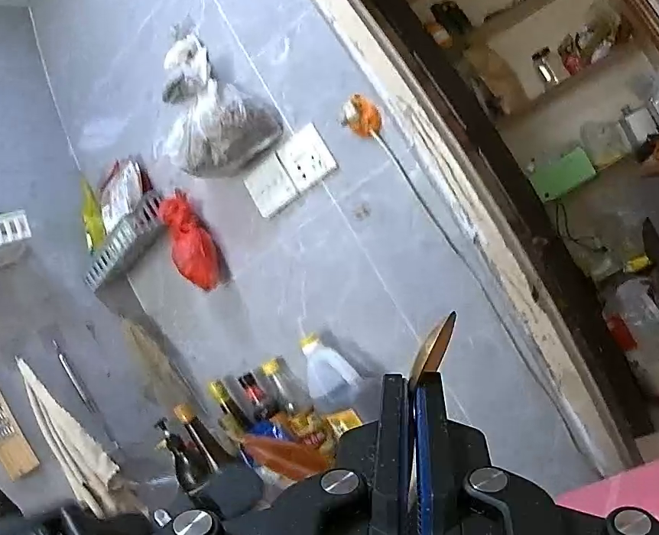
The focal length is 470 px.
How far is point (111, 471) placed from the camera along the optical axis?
71.6 centimetres

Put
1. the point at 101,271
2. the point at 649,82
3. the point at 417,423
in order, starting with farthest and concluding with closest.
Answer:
1. the point at 649,82
2. the point at 101,271
3. the point at 417,423

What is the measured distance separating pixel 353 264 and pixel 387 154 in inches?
7.45

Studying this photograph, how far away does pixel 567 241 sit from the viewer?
1.803m

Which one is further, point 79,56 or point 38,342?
point 79,56

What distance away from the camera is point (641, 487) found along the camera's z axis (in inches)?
12.44

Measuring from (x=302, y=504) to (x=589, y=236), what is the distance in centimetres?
200.5

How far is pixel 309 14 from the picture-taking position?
71.3cm

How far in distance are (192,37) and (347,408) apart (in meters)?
0.726

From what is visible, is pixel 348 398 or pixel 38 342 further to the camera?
pixel 38 342

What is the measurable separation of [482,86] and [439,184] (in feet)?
4.336

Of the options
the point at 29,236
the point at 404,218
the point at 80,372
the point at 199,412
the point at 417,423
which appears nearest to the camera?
the point at 417,423

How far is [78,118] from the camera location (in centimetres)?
106.1

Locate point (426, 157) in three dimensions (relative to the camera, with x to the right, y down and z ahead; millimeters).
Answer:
(143, -166, 688)

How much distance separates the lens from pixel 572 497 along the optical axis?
1.262 feet

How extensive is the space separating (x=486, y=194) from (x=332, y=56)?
33.3cm

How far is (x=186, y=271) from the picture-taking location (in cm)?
84.8

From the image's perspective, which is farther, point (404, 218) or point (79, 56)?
point (79, 56)

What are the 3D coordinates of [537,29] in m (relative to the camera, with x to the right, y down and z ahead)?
(0.855, -1.034, 1.691)

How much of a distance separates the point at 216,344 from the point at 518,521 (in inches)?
38.02

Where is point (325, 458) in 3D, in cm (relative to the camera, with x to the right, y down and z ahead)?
(-1.3, 30.6, 71.5)

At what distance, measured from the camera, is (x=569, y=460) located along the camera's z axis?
0.680m

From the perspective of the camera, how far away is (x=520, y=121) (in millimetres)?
1820
